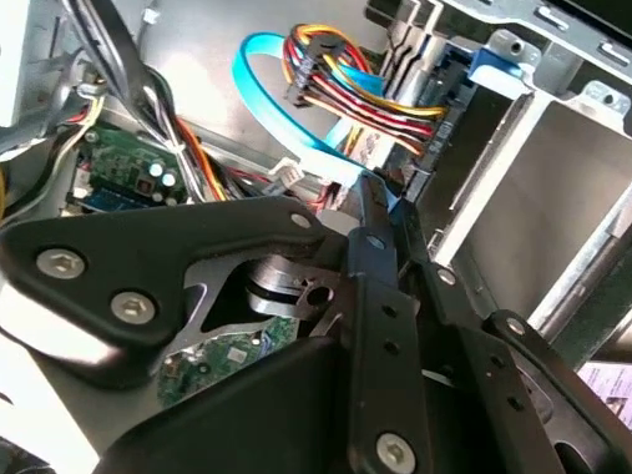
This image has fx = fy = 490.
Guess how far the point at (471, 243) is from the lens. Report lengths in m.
approximately 0.312 m
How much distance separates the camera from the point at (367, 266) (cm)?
approximately 11.0 cm
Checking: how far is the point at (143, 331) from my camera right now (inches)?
approximately 2.8 in
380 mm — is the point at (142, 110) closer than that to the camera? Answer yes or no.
yes
